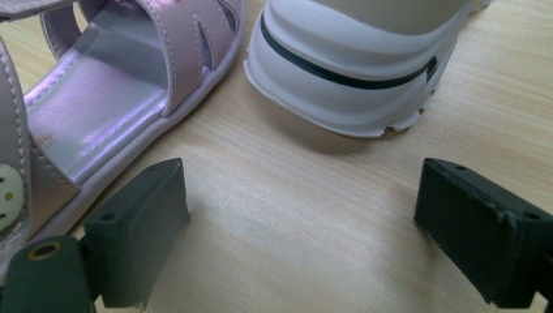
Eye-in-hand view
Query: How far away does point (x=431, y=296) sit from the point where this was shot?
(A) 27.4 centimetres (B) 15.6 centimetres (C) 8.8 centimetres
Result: C
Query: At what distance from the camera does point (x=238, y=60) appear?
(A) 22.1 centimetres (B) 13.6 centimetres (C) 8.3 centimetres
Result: B
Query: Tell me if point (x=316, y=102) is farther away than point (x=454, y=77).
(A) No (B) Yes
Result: A
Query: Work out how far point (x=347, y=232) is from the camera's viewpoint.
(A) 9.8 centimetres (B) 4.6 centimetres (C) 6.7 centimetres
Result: A
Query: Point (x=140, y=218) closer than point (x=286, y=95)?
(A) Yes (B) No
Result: A
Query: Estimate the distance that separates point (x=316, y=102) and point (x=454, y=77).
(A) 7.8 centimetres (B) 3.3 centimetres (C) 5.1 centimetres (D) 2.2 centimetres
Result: A
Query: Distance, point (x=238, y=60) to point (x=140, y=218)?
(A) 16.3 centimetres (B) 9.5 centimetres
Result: B
